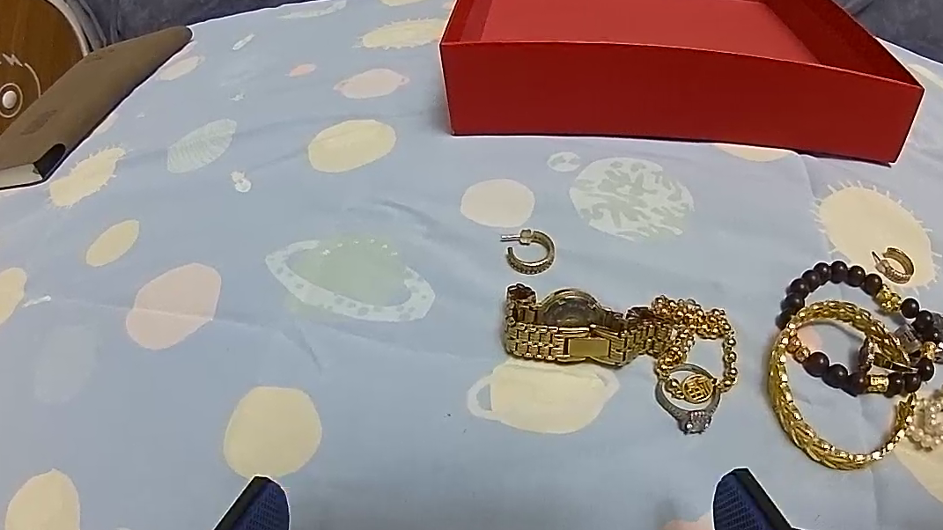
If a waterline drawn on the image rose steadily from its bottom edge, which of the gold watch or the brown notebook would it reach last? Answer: The brown notebook.
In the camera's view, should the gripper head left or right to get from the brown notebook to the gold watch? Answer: Right.
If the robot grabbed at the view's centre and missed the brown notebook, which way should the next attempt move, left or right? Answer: Left.
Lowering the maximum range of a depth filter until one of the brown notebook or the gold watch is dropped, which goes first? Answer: The brown notebook.
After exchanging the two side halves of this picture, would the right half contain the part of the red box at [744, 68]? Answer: No.
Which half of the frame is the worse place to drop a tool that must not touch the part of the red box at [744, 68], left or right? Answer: Right.
